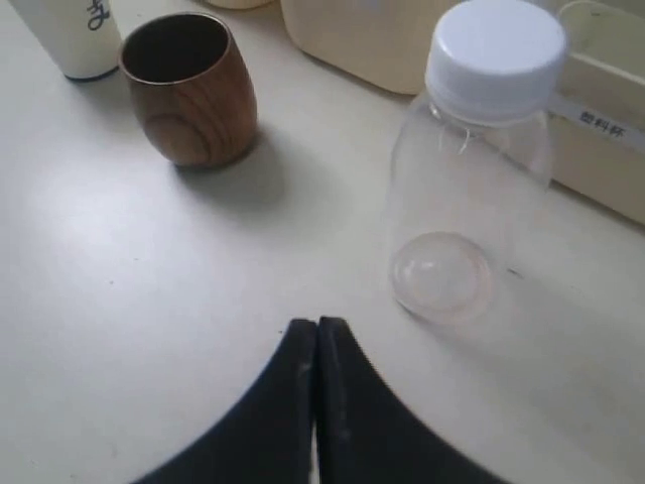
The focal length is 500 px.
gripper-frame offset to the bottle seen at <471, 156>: right: 5 centimeters, then up: 3 centimeters, then forward: 7 centimeters
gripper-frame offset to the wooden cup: left: 9 centimeters, then up: 6 centimeters, then forward: 24 centimeters
